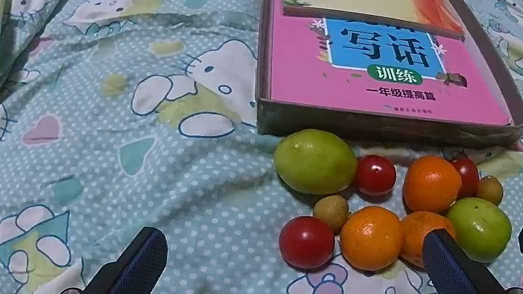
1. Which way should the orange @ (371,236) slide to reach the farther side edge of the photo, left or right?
Left
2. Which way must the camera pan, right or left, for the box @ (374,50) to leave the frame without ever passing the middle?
Left
